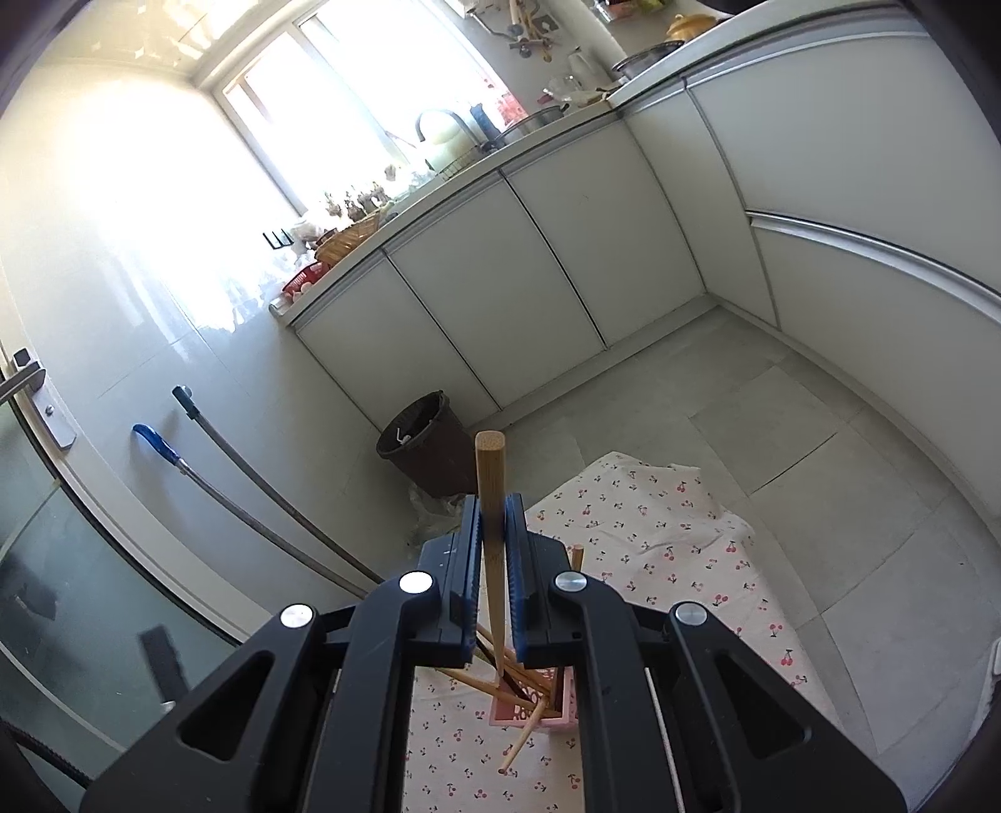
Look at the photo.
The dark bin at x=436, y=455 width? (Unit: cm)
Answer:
21.3 cm
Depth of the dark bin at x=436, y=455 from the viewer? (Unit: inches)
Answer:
40.5 in
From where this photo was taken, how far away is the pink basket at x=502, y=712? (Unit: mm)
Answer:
267 mm
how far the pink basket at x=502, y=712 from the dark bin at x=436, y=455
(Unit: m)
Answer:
0.794 m
